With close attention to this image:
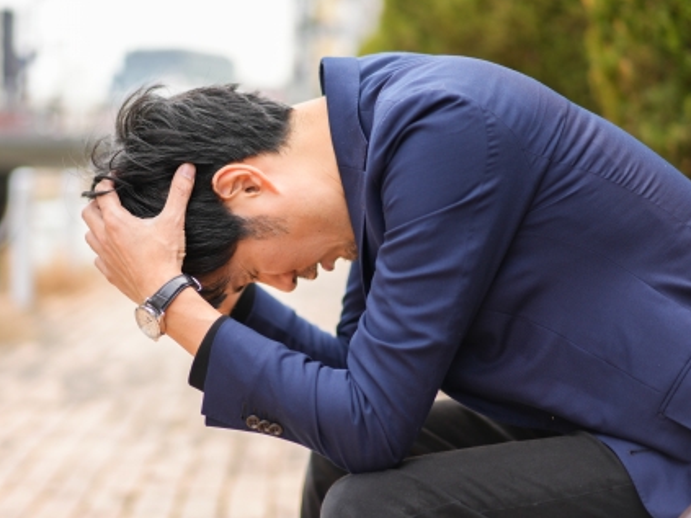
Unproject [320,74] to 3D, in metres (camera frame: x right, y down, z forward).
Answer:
(-0.04, -0.31, 1.78)

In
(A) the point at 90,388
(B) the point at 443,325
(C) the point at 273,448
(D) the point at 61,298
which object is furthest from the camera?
(D) the point at 61,298

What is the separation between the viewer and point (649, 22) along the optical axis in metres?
4.88

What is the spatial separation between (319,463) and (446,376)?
0.43 metres

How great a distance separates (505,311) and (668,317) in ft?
0.75

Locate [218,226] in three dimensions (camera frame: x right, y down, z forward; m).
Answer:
(-0.21, -0.05, 1.71)

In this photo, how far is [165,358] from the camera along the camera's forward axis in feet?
23.3

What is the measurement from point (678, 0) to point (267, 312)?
117 inches

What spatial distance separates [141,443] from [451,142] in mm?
3502

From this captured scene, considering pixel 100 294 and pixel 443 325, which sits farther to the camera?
pixel 100 294

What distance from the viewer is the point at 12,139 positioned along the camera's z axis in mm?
29810

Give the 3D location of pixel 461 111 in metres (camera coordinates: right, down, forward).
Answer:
(0.16, -0.21, 1.51)

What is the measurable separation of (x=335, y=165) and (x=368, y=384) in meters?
0.40

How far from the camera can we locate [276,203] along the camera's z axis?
171 cm

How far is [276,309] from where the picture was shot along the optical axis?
2.15 m

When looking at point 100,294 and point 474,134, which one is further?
point 100,294

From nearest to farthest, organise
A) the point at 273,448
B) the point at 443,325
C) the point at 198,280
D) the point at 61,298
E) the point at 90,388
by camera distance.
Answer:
the point at 443,325 → the point at 198,280 → the point at 273,448 → the point at 90,388 → the point at 61,298

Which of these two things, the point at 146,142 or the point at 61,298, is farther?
the point at 61,298

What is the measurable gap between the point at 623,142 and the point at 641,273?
223mm

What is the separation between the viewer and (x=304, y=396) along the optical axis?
59.9 inches

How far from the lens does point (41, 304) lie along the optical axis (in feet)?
33.9

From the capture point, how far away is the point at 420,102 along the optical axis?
1527 mm

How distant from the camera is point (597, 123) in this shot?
167cm
